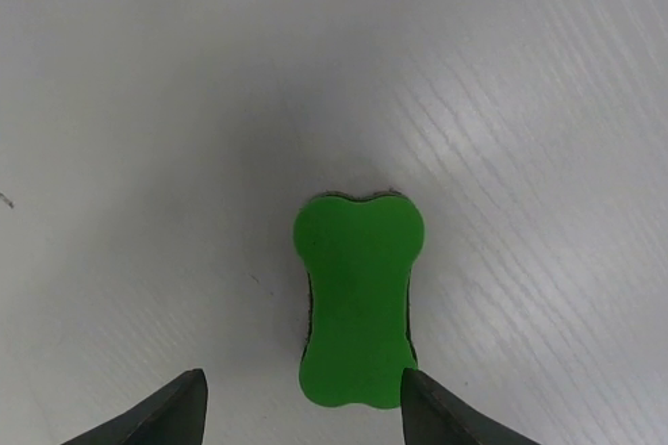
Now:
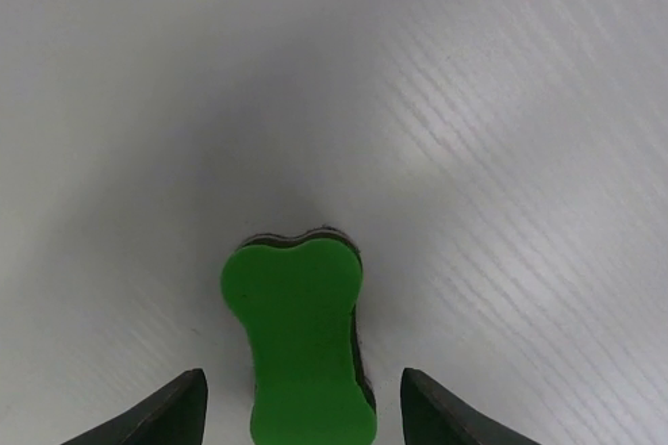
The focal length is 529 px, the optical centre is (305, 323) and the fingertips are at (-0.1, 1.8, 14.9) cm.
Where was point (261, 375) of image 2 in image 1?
[318, 322]
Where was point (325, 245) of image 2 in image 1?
[394, 203]
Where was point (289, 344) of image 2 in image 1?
[348, 294]
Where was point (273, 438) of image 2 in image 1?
[318, 386]
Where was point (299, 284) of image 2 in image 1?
[366, 237]
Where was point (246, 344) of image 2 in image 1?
[306, 291]
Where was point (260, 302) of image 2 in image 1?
[327, 251]
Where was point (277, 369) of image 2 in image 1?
[332, 319]
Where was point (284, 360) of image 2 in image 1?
[341, 309]
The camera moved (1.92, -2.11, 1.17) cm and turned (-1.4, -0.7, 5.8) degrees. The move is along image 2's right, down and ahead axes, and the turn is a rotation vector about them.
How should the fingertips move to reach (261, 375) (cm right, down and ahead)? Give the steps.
Match in image 1: (318, 322)
Lens distortion: small
Without the rotation = (318, 322) rotated by (1.4, 0.7, -5.8) degrees = (324, 307)
Shift in y = 307 − 375 = -68 px
Pixels from centre = 307 − 323 = -16 px
Depth = (focal length × move down − pixels from centre × move ahead) / shift = (529 × (-2.11) − (-16) × 1.17) / (-68) = (-1116.19 − (-18.72)) / (-68) = -1097.47 / (-68) = 16.1 cm
Right of the camera = (x − centre x) × depth / focal length = (261 − 305) × 16.1 / 529 = -1.3 cm
Down from the camera = (y − centre y) × depth / focal length = (375 − 323) × 16.1 / 529 = 1.6 cm
Offset = (right, down, depth) − fingertips = (-1.3, 1.6, 16.1) − (-0.1, 1.8, 14.9) = (-1.2, -0.2, 1.2) cm
Would closing now pinch that exact spot? maybe
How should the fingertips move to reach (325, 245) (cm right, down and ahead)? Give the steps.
Match in image 1: (394, 203)
Lens distortion: small
Without the rotation = (394, 203) rotated by (1.4, 0.7, -5.8) degrees = (388, 180)
Shift in y = 180 − 245 = -65 px
Pixels from centre = 180 − 323 = -143 px
Depth = (focal length × move down − pixels from centre × move ahead) / shift = (529 × (-2.11) − (-143) × 1.17) / (-65) = (-1116.19 − (-167.31)) / (-65) = -948.88 / (-65) = 14.6 cm
Right of the camera = (x − centre x) × depth / focal length = (325 − 305) × 14.6 / 529 = 0.6 cm
Down from the camera = (y − centre y) × depth / focal length = (245 − 323) × 14.6 / 529 = -2.2 cm
Offset = (right, down, depth) − fingertips = (0.6, -2.2, 14.6) − (-0.1, 1.8, 14.9) = (0.7, -4.0, -0.3) cm
Would closing now pinch that exact spot? no
